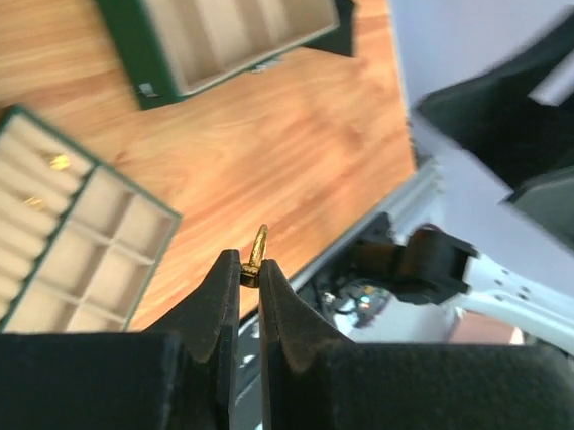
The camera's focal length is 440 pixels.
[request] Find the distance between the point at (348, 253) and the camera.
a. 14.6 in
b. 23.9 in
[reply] b
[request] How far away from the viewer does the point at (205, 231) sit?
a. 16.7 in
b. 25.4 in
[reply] a
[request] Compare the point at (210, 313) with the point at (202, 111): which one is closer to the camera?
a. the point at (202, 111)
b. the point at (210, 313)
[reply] b
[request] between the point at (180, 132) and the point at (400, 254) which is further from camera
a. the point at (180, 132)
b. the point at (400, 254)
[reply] b
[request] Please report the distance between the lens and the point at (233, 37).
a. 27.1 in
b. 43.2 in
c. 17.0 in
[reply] c
